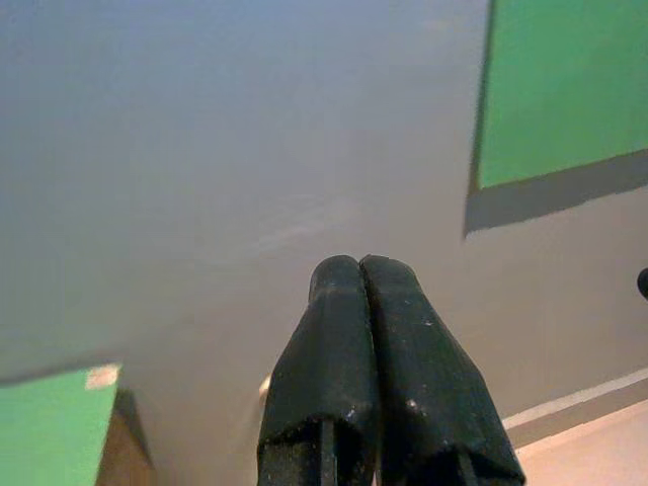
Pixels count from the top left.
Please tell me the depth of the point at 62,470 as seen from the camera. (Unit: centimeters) 30.9 centimeters
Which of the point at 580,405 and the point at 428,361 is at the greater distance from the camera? the point at 580,405
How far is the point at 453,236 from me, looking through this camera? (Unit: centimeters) 48.6 centimeters
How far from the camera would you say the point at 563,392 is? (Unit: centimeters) 78.4 centimeters
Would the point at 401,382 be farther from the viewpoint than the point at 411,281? no
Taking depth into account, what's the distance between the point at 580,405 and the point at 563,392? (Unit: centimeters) 6.2 centimeters
